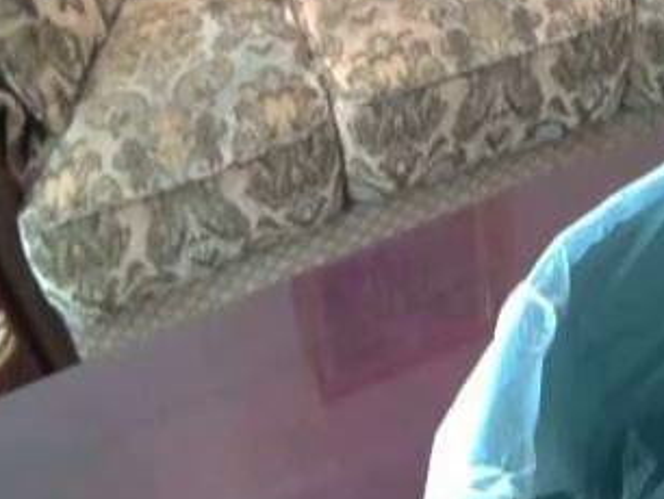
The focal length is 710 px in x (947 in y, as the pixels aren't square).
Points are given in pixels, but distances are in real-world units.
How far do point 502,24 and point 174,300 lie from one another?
0.674 metres

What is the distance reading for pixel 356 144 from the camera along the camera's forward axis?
4.066 ft

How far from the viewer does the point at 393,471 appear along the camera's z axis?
670 mm

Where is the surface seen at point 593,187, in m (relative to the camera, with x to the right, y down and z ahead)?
(0.322, -0.057, 0.853)

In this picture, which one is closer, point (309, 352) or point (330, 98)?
point (309, 352)

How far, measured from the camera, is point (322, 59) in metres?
1.295

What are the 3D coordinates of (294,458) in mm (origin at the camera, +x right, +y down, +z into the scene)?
(-37, 157, 703)

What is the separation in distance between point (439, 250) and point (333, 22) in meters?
0.596

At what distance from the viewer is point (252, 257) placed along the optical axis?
4.172ft

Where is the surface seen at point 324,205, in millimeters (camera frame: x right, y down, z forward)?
(-10, -56, 1267)

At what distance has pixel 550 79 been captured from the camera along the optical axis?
1.248 metres

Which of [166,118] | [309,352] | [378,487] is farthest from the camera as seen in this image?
[166,118]

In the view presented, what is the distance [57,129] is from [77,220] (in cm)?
14.3

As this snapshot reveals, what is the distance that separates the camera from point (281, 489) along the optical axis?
0.683 meters

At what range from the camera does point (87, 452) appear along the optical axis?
2.505ft

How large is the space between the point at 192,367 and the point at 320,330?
14.7 cm

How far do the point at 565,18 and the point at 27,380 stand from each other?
1.056m

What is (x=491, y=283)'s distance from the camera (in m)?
0.801

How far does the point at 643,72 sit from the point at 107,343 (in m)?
1.049

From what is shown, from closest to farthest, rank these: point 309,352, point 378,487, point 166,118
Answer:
point 378,487, point 309,352, point 166,118

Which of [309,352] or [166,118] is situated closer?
[309,352]

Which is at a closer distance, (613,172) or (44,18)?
(613,172)

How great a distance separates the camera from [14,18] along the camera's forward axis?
1240mm
